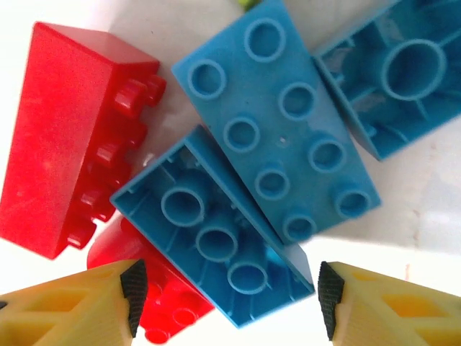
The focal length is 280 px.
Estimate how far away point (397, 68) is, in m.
0.069
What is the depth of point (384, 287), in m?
0.072
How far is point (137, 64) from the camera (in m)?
0.072
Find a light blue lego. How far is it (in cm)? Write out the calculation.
Position in the image: (252, 83)
Endpoints: (224, 31), (338, 222)
Size in the image = sqrt((338 - 224)**2 + (222 - 31)**2) = 222 px
True size ~ 6.1 cm
Distance from the camera = focal length * true size / size in the image = 280 * 6.1 / 222 = 7.7 cm
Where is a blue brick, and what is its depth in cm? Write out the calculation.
Position in the image: (391, 71)
Endpoints: (376, 13), (439, 125)
Size in the image = sqrt((439 - 376)**2 + (125 - 13)**2) = 129 px
True size ~ 3.1 cm
Distance from the camera = focal length * true size / size in the image = 280 * 3.1 / 129 = 6.7 cm
